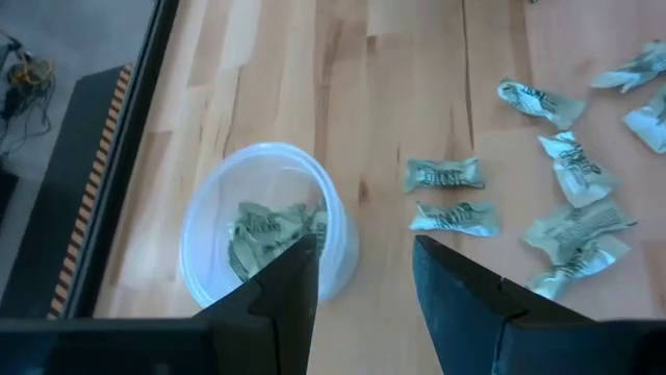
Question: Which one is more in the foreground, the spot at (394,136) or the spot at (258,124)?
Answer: Should be the spot at (394,136).

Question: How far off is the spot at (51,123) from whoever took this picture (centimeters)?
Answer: 205.2 centimeters, roughly.

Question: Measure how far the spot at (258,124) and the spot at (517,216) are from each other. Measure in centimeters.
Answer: Approximately 23.9 centimeters.

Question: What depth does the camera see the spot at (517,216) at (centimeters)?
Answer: The spot at (517,216) sits about 22.2 centimeters away.

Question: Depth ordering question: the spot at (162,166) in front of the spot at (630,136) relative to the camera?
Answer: No.

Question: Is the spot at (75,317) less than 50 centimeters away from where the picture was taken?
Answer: Yes.

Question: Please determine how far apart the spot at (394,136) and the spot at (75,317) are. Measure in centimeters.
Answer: ~34.8 centimeters

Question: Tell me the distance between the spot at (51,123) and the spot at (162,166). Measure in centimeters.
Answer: 233.5 centimeters or so.

